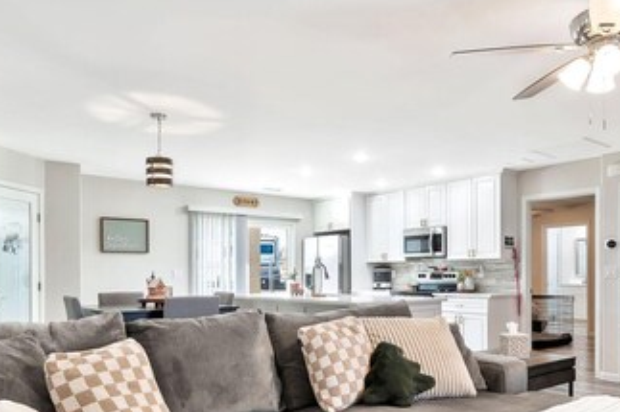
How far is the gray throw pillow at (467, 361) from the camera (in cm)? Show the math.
Endpoints: (453, 322), (483, 391)
Real size: about 40.5 cm
Size in pixels = sqrt((483 - 453)^2 + (391 - 322)^2) = 75 px
Focal length: about 520 px
Depth = focal length * real size / size in pixels = 520 * 40.5 / 75 = 280.8 cm
